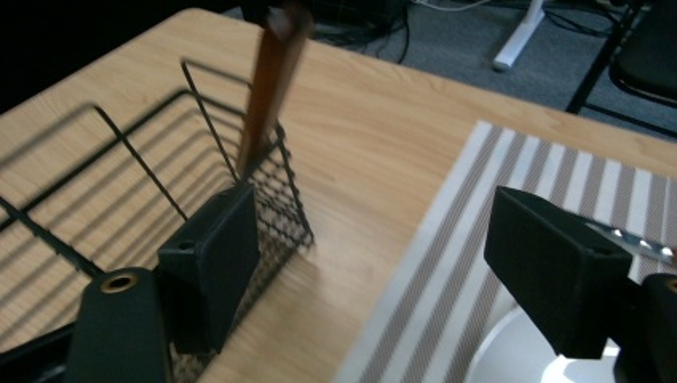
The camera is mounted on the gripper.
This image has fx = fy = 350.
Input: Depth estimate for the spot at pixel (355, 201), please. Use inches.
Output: 11.9 in
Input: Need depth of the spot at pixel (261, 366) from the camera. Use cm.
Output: 22.8 cm
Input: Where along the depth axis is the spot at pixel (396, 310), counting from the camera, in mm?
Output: 243 mm
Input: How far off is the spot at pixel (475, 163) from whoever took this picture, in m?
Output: 0.318 m
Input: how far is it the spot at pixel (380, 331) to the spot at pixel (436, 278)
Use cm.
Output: 5.7 cm
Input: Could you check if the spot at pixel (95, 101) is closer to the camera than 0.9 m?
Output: Yes
